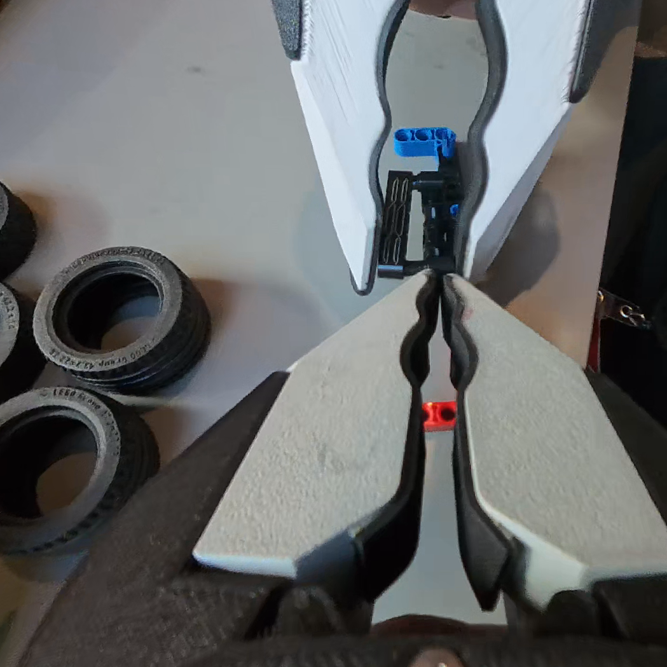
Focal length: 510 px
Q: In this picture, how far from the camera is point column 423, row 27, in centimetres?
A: Approx. 23.4 centimetres
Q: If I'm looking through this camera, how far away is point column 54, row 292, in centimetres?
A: Approx. 17.4 centimetres
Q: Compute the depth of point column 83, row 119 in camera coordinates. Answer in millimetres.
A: Approx. 233 millimetres
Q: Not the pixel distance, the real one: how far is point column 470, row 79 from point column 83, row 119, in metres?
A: Approx. 0.161 metres
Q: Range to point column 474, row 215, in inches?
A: Approx. 5.4 inches
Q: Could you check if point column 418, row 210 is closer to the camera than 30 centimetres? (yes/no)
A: Yes
